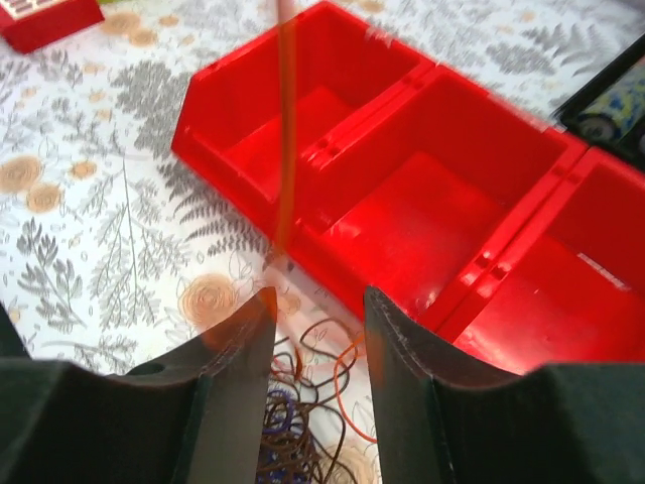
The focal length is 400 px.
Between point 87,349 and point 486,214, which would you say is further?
point 486,214

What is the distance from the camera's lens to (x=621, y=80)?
1.130 feet

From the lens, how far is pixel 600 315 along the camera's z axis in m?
0.281

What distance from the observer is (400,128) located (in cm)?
29.1

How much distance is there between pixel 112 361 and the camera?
0.264 meters

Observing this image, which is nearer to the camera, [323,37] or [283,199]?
[283,199]

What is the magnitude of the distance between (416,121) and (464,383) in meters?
0.274

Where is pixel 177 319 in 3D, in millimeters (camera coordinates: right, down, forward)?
(-102, 51, 279)

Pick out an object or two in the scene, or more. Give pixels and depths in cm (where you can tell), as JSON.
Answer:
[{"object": "tray", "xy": [424, 203], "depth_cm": 32.6}, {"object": "orange wire", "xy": [286, 152]}]

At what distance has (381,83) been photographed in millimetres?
332

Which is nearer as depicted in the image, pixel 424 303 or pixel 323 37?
pixel 424 303

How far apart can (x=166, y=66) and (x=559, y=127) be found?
0.381 m

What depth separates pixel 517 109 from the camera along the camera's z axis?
270 millimetres

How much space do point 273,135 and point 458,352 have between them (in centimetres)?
30.9

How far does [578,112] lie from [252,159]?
28.3 centimetres

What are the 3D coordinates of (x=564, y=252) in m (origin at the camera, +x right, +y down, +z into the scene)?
(0.187, 0.005, 0.304)

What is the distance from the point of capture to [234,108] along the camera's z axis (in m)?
0.326

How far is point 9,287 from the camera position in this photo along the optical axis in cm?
28.9
